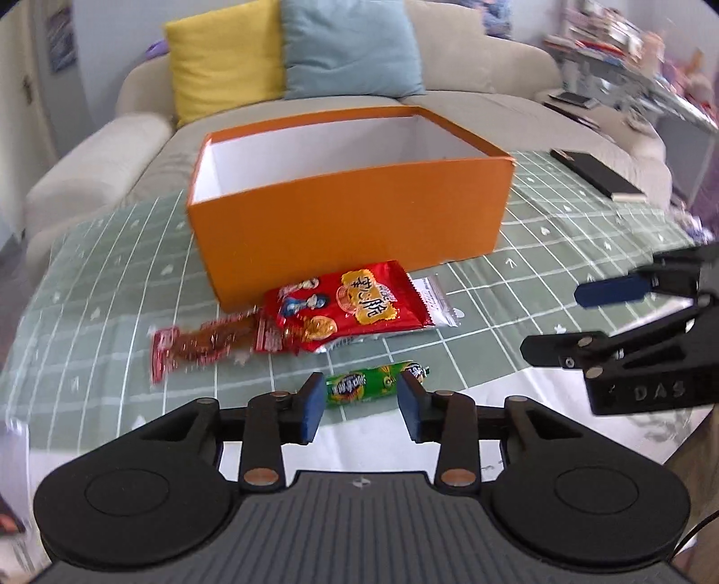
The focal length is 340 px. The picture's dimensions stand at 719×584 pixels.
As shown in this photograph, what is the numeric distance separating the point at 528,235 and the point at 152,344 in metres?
0.445

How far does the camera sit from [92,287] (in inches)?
12.98

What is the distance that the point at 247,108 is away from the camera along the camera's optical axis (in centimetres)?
86.1

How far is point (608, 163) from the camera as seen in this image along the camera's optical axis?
68.9 centimetres

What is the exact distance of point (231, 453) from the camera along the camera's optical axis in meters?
0.207

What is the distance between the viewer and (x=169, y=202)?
0.471m

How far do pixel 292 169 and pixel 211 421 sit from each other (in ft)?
1.347

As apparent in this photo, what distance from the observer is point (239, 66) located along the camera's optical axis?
82.6cm

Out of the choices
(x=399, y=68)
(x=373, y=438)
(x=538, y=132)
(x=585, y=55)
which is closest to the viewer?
(x=373, y=438)

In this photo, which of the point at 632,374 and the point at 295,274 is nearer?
the point at 632,374

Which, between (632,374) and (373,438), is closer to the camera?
(632,374)

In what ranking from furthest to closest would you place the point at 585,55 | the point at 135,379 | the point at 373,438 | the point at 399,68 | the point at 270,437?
the point at 585,55 → the point at 399,68 → the point at 135,379 → the point at 373,438 → the point at 270,437

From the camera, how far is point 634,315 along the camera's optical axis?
11.35 inches

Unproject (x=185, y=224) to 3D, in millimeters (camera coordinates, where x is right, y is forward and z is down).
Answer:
(-245, 415, -106)

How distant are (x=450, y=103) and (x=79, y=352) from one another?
1.016 metres

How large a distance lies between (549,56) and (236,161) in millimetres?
1663

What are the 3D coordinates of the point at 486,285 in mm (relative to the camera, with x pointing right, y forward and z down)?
(127, 323, -16)

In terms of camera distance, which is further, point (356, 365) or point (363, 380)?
point (356, 365)

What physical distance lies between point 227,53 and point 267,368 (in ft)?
3.458

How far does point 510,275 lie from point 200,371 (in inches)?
12.50

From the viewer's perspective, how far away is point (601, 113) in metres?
0.925

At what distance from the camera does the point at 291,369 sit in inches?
10.12

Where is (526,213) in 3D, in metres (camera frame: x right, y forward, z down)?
(0.236, 0.425, -0.124)
